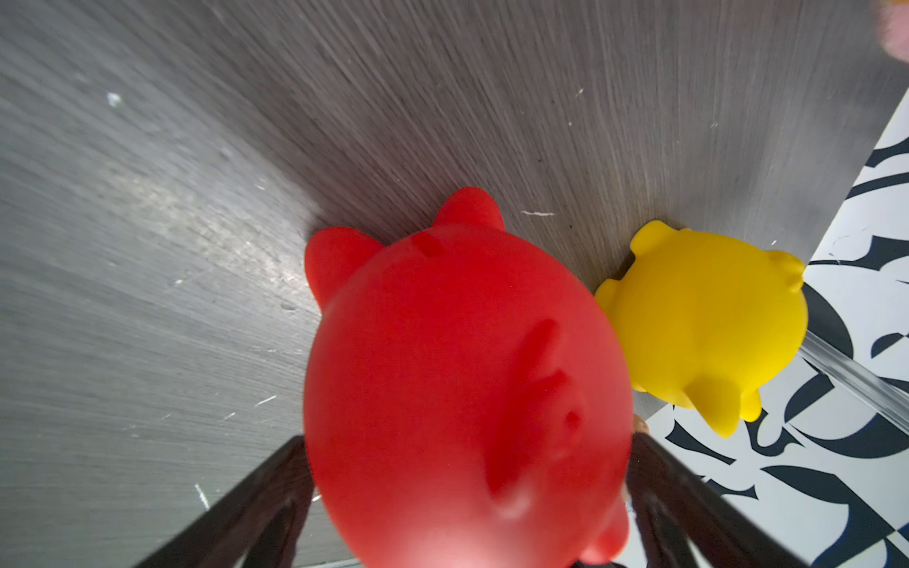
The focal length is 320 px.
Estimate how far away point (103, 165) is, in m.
0.088
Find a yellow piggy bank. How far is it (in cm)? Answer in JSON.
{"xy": [705, 308], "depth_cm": 18.1}
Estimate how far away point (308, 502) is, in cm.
9.5
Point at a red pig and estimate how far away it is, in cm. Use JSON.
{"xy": [468, 391], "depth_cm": 7.1}
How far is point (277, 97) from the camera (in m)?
0.095
